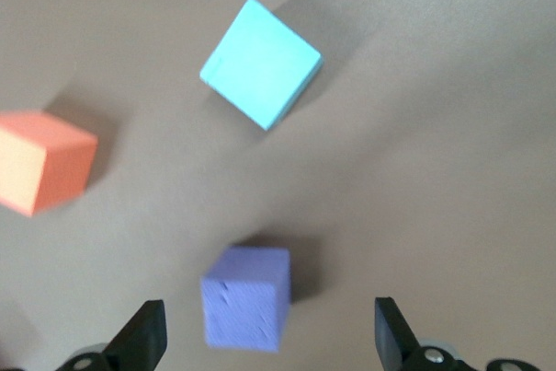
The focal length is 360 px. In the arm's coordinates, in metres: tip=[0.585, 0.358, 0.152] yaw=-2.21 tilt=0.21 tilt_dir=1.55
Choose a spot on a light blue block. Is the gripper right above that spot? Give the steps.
Light blue block: at (261, 65)
Spot straight below the gripper: (310, 201)
Gap right in the image ≈ -0.027 m
Gap up in the image ≈ 0.111 m
Image right, in the arm's axes = (cos(yaw), sin(yaw)) = (cos(-2.21), sin(-2.21)) = (-0.597, -0.803)
Image up, in the arm's axes = (-sin(yaw), cos(yaw)) = (0.803, -0.597)
Move = gap right * image right + gap up * image up = -0.027 * (-0.597, -0.803) + 0.111 * (0.803, -0.597) = (0.105, -0.045) m
Target = tip + move = (0.585, 0.358) + (0.105, -0.045) = (0.690, 0.313) m
Distance to move = sqrt(0.105^2 + (-0.045)^2) = 0.114 m
Lined up (within 0.02 m)? 0.114 >= 0.02, so no
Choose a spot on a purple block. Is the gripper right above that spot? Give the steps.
Purple block: at (247, 284)
Spot straight below the gripper: (310, 201)
Gap right in the image ≈ -0.040 m
Gap up in the image ≈ -0.046 m
Image right, in the arm's axes = (cos(yaw), sin(yaw)) = (cos(-2.21), sin(-2.21)) = (-0.597, -0.803)
Image up, in the arm's axes = (-sin(yaw), cos(yaw)) = (0.803, -0.597)
Move = gap right * image right + gap up * image up = -0.040 * (-0.597, -0.803) + (-0.046) * (0.803, -0.597) = (-0.013, 0.060) m
Target = tip + move = (0.585, 0.358) + (-0.013, 0.060) = (0.572, 0.418) m
Distance to move = sqrt((-0.013)^2 + 0.060^2) = 0.061 m
Lined up (within 0.02 m)? 0.061 >= 0.02, so no
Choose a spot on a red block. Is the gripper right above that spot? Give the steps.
Red block: at (47, 154)
Spot straight below the gripper: (310, 201)
Gap right in the image ≈ -0.196 m
Gap up in the image ≈ 0.050 m
Image right, in the arm's axes = (cos(yaw), sin(yaw)) = (cos(-2.21), sin(-2.21)) = (-0.597, -0.803)
Image up, in the arm's axes = (-sin(yaw), cos(yaw)) = (0.803, -0.597)
Move = gap right * image right + gap up * image up = -0.196 * (-0.597, -0.803) + 0.050 * (0.803, -0.597) = (0.157, 0.128) m
Target = tip + move = (0.585, 0.358) + (0.157, 0.128) = (0.742, 0.486) m
Distance to move = sqrt(0.157^2 + 0.128^2) = 0.203 m
Lined up (within 0.02 m)? 0.203 >= 0.02, so no
